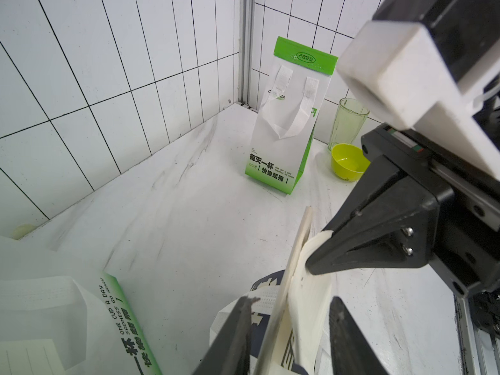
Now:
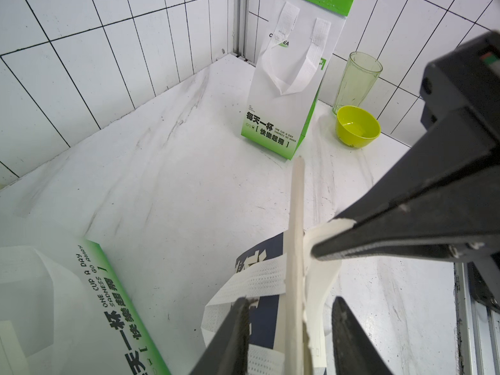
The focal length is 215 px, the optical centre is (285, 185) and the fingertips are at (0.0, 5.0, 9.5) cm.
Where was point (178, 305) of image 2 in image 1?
[185, 336]
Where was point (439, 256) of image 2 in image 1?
[401, 259]
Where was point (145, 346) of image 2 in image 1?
[154, 373]
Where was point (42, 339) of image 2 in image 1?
[74, 357]
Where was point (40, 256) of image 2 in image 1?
[76, 284]
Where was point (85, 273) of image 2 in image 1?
[106, 303]
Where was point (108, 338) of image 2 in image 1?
[124, 363]
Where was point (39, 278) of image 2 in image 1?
[71, 304]
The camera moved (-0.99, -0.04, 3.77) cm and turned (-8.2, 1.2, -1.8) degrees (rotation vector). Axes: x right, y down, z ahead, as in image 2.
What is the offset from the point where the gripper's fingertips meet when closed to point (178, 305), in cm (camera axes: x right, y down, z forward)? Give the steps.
Same point in image 1: (185, 336)
Lens distortion: small, but non-square pixels can throw off triangulation
Estimated depth ~ 27.6 cm
Right of the camera ~ -13.8 cm
Down from the camera ~ 14.5 cm
Offset = (right, down, depth) - fingertips = (-13.8, 14.5, 27.6) - (0.0, 5.0, 9.5) = (-13.8, 9.5, 18.1) cm
Between the fingers? no
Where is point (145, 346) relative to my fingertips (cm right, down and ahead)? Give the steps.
Same point in image 1: (154, 373)
Lens distortion: small
Without the rotation = (154, 373) rotated by (8.2, -1.2, 1.8) degrees = (157, 323)
Parallax in y = 323 - 346 = -23 px
Pixels from centre = 323 - 185 = 138 px
Depth = (focal length * move down - pixels from centre * move ahead) / parallax = (215 * (-0.04) - 138 * 3.77) / (-23) = (-8.6 - 520.26) / (-23) = -528.86 / (-23) = 23.0 cm
Right of the camera ~ -15.1 cm
Down from the camera ~ 16.2 cm
Offset = (right, down, depth) - fingertips = (-15.1, 16.2, 23.0) - (0.0, 5.0, 9.5) = (-15.1, 11.2, 13.5) cm
Between the fingers? no
